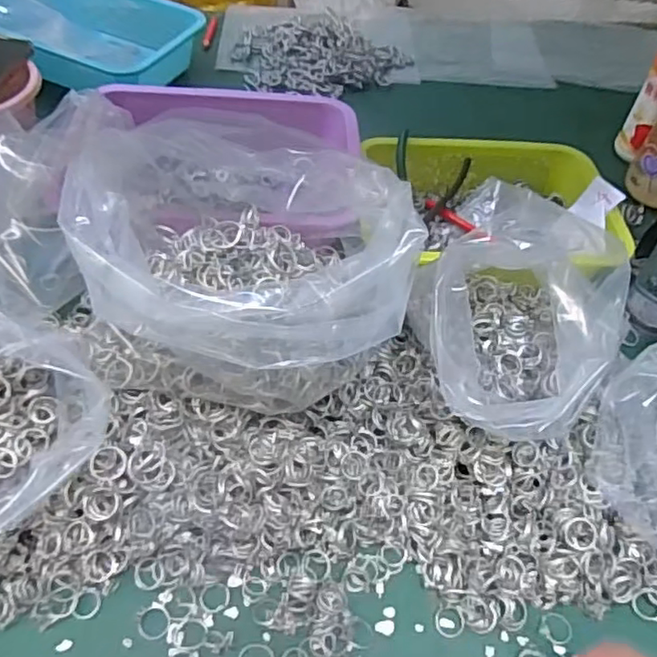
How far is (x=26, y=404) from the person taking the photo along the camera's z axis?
0.419 metres

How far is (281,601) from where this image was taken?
0.433 metres

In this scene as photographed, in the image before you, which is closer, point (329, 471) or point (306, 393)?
point (306, 393)

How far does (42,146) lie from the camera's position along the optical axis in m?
0.544

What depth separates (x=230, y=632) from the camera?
426 millimetres

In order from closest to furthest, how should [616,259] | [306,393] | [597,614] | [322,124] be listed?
[306,393] → [597,614] → [616,259] → [322,124]

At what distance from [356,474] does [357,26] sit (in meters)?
0.765

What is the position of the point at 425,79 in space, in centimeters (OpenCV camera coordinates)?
(14.3, -36.9, 93.0)

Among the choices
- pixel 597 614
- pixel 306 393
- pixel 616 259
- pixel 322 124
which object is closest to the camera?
pixel 306 393

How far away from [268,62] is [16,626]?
769 mm

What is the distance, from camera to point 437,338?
0.417 meters

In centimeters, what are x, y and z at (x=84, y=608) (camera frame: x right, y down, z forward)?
(-16.7, 19.2, 43.2)

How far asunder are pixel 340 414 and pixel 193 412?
0.371ft

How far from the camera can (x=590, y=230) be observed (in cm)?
64.0

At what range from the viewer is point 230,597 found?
44.1cm

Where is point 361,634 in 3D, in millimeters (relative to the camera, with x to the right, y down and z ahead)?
(23, 209, 429)

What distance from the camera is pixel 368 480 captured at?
479 millimetres

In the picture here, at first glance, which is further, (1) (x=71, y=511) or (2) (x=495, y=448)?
(2) (x=495, y=448)

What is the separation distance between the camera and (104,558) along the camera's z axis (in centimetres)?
43.8

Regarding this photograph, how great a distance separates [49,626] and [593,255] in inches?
22.27

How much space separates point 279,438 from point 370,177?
19.0 cm

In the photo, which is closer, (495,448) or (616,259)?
(495,448)

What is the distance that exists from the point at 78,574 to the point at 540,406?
1.115 ft
